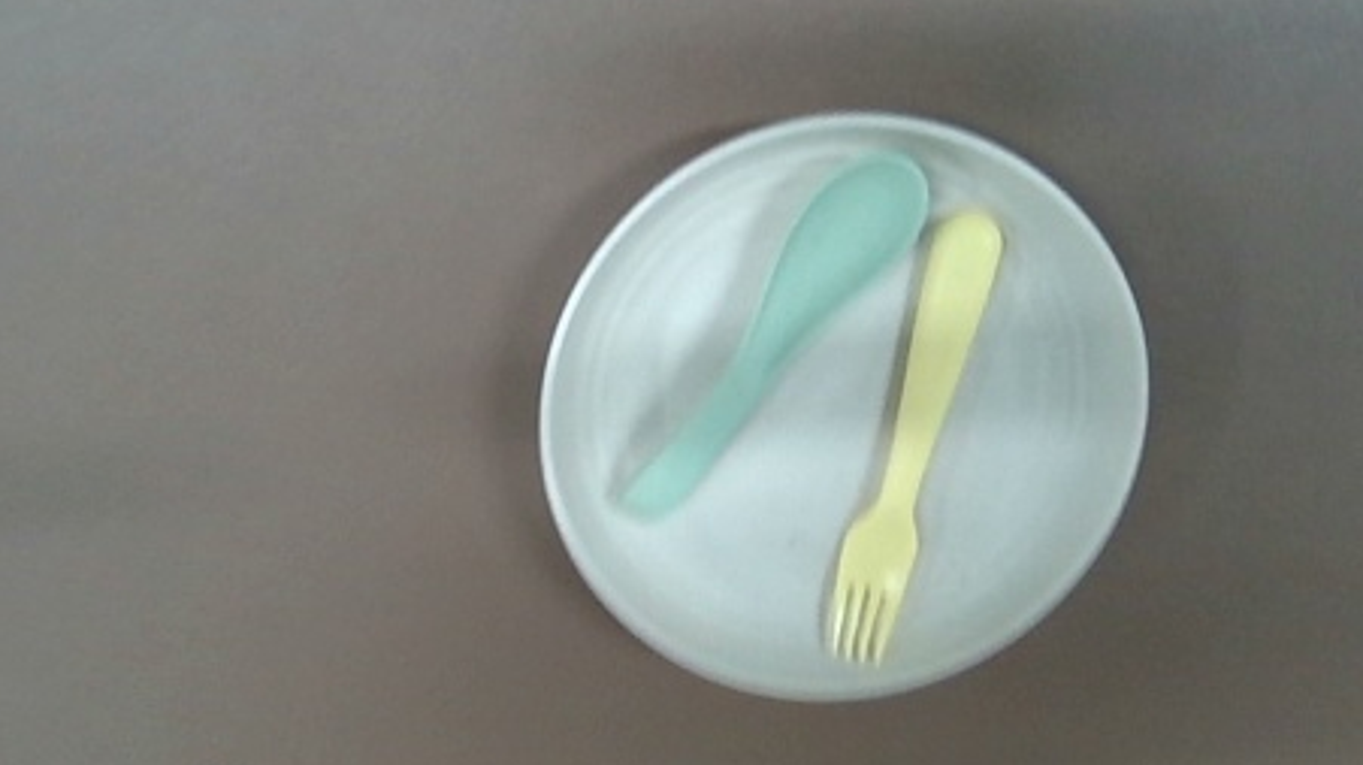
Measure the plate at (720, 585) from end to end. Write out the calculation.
Physical span ≈ 19.8 cm
Opposite edges: (542, 406), (1146, 406)
Span in the image = 1146 - 542 = 604 px
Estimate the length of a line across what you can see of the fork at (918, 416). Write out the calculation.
Physical span ≈ 16.4 cm
Opposite edges: (847, 660), (979, 210)
Span in the image = sqrt((979 - 847)^2 + (660 - 210)^2) = 469 px
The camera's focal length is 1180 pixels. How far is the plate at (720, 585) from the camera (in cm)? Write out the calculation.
Distance from the camera = focal length * physical span / span in the image = 1180 * 19.8 / 604 = 38.7 cm
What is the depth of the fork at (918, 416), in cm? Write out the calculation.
Distance from the camera = focal length * physical span / span in the image = 1180 * 16.4 / 469 = 41.3 cm
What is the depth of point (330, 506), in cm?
40.2
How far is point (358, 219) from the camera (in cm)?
37.4
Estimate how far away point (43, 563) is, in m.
0.402
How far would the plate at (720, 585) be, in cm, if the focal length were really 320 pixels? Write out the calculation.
Distance from the camera = focal length * physical span / span in the image = 320 * 19.8 / 604 = 10.5 cm
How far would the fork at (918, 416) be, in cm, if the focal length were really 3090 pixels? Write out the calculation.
Distance from the camera = focal length * physical span / span in the image = 3090 * 16.4 / 469 = 108.1 cm
